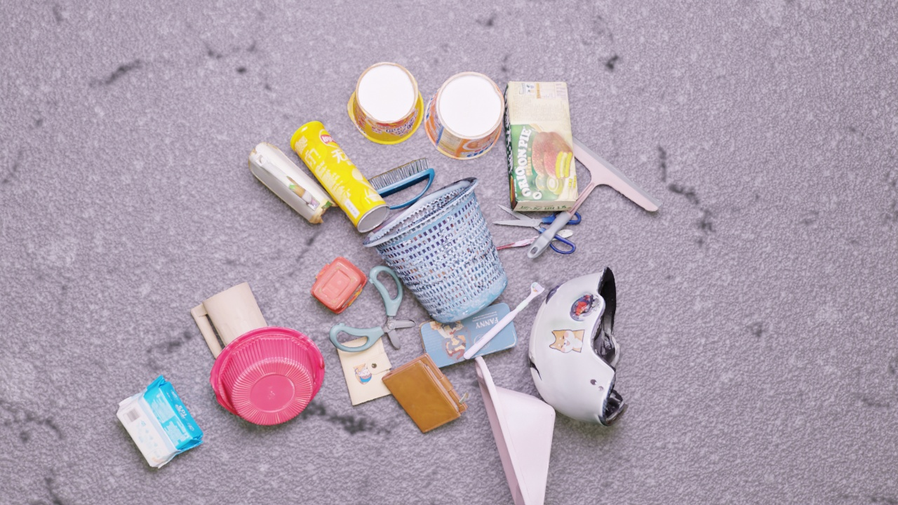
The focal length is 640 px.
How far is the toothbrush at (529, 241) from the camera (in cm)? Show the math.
Opposite edges: (497, 246), (575, 246)
Physical size across the view: about 14.7 cm
Size in pixels = 575 - 497 = 78 px
Distance from the camera = focal length * physical size / size in pixels = 640 * 14.7 / 78 = 120.6 cm
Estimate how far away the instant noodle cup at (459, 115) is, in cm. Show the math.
Opposite edges: (464, 71), (463, 159)
Physical size across the view: about 16.0 cm
Size in pixels = sqrt((464 - 463)^2 + (159 - 71)^2) = 88 px
Distance from the camera = focal length * physical size / size in pixels = 640 * 16.0 / 88 = 116.4 cm
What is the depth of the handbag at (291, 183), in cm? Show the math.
Opposite edges: (252, 150), (324, 213)
Physical size across the view: about 16.5 cm
Size in pixels = sqrt((324 - 252)^2 + (213 - 150)^2) = 96 px
Distance from the camera = focal length * physical size / size in pixels = 640 * 16.5 / 96 = 110.0 cm
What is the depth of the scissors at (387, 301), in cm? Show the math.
Opposite edges: (395, 272), (342, 350)
Physical size across the view: about 16.9 cm
Size in pixels = sqrt((395 - 342)^2 + (350 - 272)^2) = 94 px
Distance from the camera = focal length * physical size / size in pixels = 640 * 16.9 / 94 = 115.1 cm
